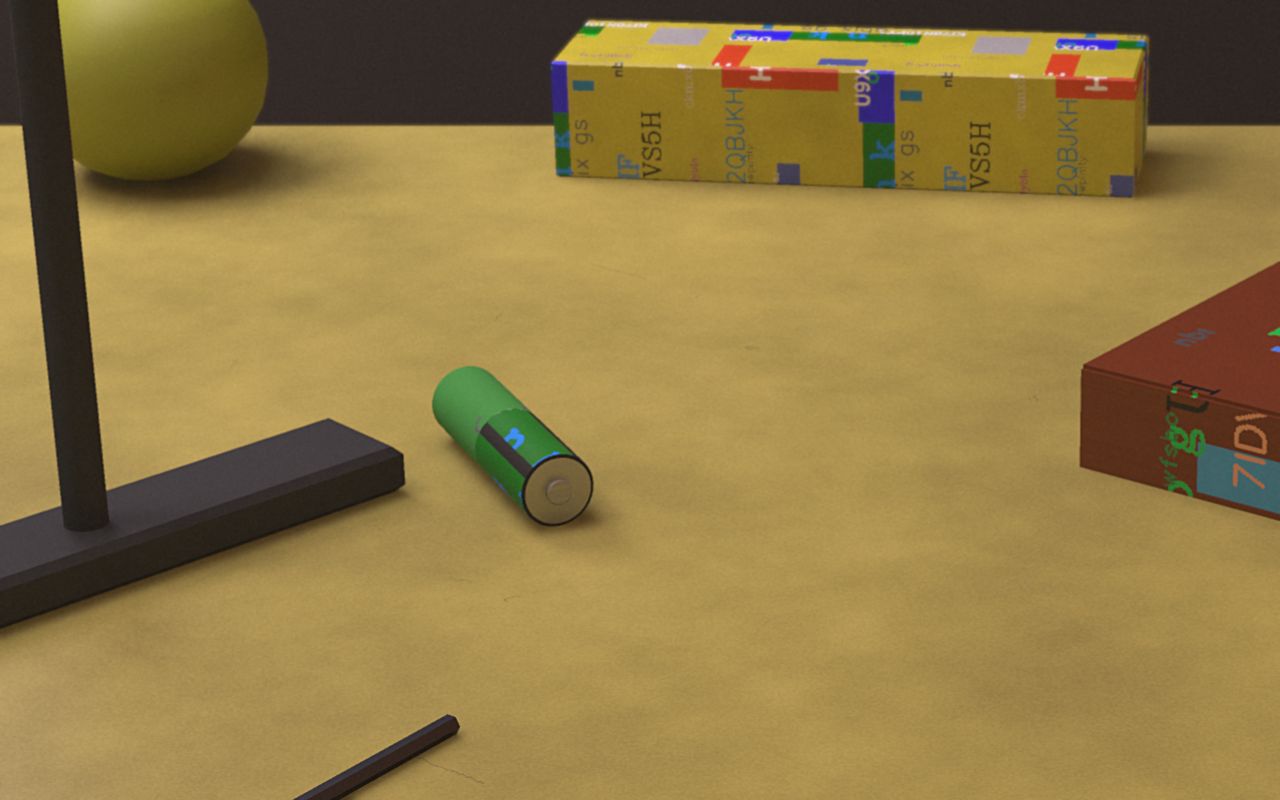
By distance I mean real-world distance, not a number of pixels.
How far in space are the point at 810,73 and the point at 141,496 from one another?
30.5 centimetres

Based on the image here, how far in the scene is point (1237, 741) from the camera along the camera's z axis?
2.296ft

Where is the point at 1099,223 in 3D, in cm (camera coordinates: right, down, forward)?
(13.4, -5.1, 100.4)

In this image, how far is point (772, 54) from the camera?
3.435 ft

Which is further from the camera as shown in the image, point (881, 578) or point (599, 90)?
point (599, 90)

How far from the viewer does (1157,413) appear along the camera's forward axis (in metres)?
0.815

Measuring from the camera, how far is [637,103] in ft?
3.434

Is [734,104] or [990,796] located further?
[734,104]

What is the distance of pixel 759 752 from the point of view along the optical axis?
0.702 meters

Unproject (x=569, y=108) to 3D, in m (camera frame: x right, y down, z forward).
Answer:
(-0.022, -0.089, 1.052)

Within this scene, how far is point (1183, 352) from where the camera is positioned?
83.1 centimetres

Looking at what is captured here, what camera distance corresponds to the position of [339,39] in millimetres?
1303

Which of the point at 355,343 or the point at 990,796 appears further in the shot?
the point at 355,343

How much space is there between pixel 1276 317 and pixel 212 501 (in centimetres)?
26.5

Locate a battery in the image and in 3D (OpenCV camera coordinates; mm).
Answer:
[513,446], at (-30, 11, 817)

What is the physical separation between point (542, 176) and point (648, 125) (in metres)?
0.039

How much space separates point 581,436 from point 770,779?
0.190 meters

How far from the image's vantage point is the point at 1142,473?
82.3 cm
